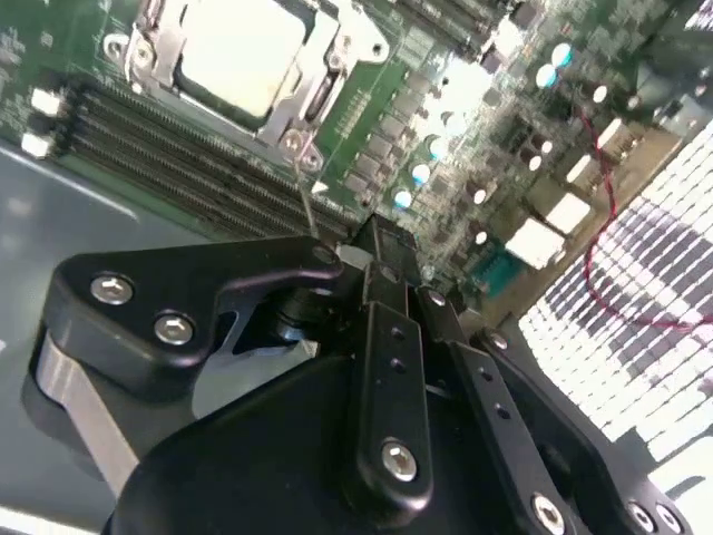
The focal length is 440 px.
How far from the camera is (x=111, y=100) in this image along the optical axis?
19.2 centimetres

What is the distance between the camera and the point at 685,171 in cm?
16.5

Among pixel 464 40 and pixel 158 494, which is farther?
pixel 464 40

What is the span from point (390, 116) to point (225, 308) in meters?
0.135

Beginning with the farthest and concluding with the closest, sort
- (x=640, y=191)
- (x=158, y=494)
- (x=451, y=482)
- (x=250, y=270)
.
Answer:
(x=640, y=191)
(x=250, y=270)
(x=451, y=482)
(x=158, y=494)

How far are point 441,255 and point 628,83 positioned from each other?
11.5cm

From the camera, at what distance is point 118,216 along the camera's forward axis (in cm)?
20.9

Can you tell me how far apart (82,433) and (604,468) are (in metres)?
0.097

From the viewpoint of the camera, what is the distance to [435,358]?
10.7cm

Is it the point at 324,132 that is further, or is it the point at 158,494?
the point at 324,132

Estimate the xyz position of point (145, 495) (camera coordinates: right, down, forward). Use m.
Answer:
(-0.025, 0.028, 0.052)

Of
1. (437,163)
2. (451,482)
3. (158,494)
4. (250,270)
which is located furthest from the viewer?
(437,163)

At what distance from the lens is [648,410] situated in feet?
0.444

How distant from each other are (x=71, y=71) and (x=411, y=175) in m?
0.156

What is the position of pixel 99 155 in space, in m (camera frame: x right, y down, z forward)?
(-0.120, -0.051, 0.205)

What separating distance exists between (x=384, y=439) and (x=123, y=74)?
7.69 inches

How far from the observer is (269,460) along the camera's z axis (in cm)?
6.3

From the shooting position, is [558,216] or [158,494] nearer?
[158,494]

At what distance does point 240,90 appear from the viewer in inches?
7.35

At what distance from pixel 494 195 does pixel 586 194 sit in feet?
0.135

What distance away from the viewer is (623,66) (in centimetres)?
19.1

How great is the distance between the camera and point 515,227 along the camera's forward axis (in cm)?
20.2

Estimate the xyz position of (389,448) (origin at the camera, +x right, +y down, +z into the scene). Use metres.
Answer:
(0.005, 0.027, 0.066)
